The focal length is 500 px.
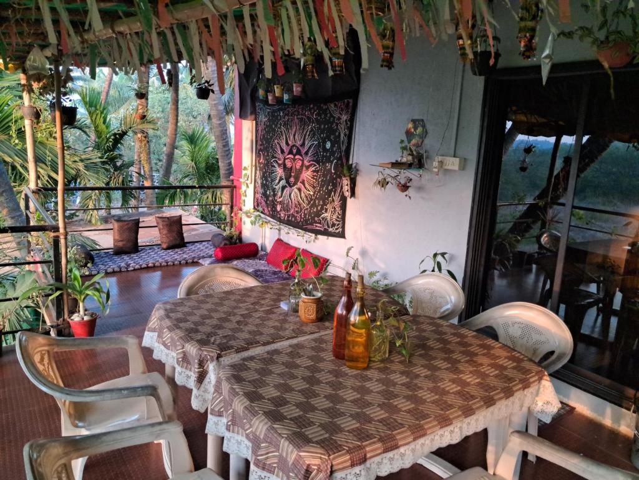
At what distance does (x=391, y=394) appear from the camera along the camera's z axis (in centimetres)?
177

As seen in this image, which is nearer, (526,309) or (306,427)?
(306,427)

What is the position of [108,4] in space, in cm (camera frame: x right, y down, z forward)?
(-89, -99, 211)

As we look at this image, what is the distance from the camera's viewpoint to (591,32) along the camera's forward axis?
2572 millimetres

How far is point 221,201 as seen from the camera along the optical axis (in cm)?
905

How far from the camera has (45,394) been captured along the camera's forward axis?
10.4 feet

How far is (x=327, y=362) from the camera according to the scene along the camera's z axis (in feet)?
6.55

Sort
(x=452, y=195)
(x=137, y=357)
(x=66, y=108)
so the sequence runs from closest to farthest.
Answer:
1. (x=137, y=357)
2. (x=452, y=195)
3. (x=66, y=108)

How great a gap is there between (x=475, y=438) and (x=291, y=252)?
312 cm

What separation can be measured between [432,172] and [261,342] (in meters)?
2.36

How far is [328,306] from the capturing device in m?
2.62

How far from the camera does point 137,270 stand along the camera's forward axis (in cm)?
610

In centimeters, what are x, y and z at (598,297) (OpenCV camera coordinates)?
(191, 40, 344)

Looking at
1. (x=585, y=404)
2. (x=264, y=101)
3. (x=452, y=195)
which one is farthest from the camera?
(x=264, y=101)

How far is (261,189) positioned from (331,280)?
354cm

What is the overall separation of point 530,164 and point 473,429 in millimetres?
2432

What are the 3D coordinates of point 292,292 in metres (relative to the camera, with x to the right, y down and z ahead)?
(-0.14, 0.27, 2.58)

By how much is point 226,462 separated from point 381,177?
9.13 ft

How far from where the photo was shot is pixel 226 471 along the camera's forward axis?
2.42m

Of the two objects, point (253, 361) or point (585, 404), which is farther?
point (585, 404)

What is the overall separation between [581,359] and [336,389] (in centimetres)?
234

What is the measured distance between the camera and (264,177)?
20.7 ft

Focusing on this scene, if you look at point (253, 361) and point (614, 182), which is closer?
point (253, 361)
